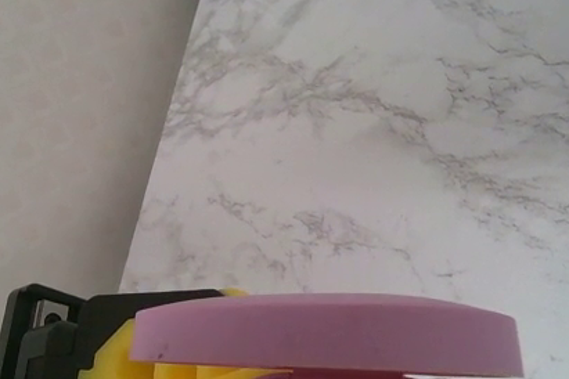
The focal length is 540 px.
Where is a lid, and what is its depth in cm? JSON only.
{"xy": [314, 331], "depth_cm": 6.5}
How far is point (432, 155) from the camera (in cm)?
42.9
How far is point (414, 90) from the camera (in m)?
0.455
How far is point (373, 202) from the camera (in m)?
0.460
